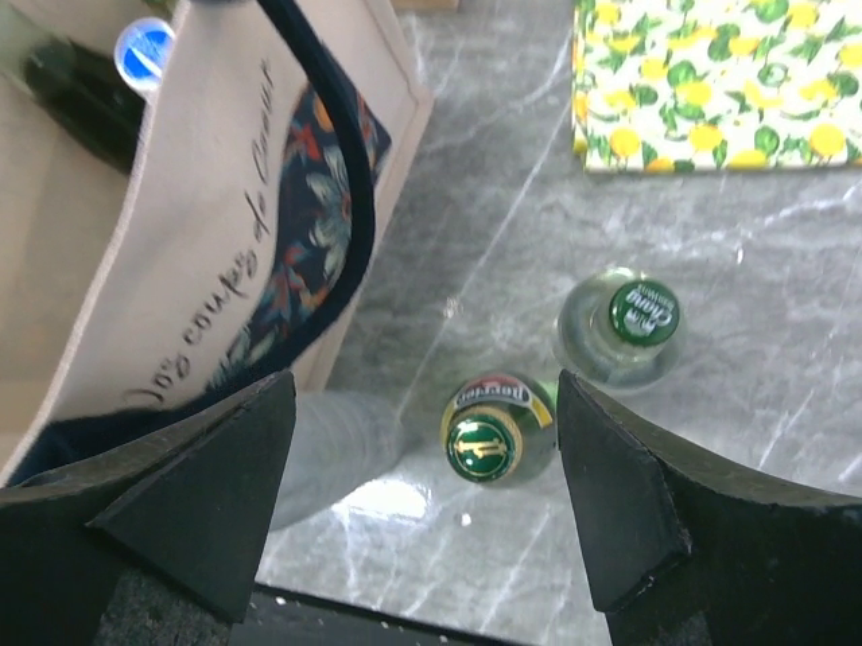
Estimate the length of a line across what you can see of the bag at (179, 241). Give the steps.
Real span ≈ 19.2 cm
Edges: (27, 241), (373, 241)
Apparent span = 373 - 27 = 346 px
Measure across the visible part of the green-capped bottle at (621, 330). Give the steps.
Real span ≈ 5.8 cm
Edges: (564, 302), (678, 358)
Apparent span = sqrt((678 - 564)^2 + (358 - 302)^2) = 127 px
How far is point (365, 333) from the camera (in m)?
0.401
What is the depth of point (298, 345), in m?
0.276
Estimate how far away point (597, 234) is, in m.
0.381
